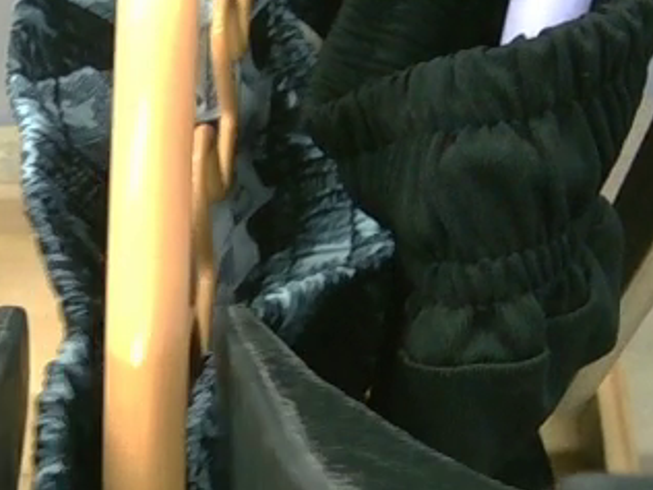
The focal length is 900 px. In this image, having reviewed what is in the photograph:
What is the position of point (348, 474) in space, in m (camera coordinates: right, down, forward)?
(0.001, 0.020, 0.081)

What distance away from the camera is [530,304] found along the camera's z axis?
0.14 metres

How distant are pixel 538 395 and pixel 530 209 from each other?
0.095ft

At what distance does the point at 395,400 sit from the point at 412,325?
0.01 m

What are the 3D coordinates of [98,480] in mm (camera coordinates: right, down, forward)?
(-31, 32, 119)

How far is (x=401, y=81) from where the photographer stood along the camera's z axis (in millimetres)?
145

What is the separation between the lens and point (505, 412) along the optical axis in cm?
14.2

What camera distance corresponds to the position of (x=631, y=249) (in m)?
0.42

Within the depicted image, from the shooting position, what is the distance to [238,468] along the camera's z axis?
4.65 inches

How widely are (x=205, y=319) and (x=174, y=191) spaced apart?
25 millimetres

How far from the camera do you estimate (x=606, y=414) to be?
542mm

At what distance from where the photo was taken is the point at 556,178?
13.3cm

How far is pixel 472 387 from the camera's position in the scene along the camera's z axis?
13.9 centimetres

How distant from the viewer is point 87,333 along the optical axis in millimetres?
123

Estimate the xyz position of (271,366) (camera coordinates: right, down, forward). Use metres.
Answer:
(-0.007, 0.015, 0.114)
